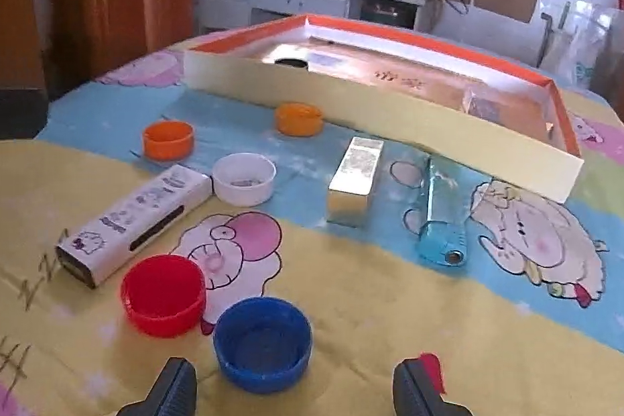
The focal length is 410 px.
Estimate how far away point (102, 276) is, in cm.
14.9
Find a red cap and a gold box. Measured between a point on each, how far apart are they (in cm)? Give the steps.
Red cap: pixel (163, 294), depth: about 14.8 cm
Gold box: pixel (354, 182), depth: about 18.3 cm
Offset in the image plane: about 8.9 cm
Depth offset = 18.3 - 14.8 = 3.5 cm
Distance = sqrt(offset in the image plane^2 + depth offset^2) = sqrt(8.9^2 + 3.5^2) = 9.6 cm
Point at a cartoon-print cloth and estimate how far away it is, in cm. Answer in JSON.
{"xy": [440, 310], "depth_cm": 15.4}
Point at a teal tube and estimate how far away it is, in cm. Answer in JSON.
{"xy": [437, 219], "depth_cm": 18.1}
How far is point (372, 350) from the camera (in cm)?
13.8
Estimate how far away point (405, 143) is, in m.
0.256
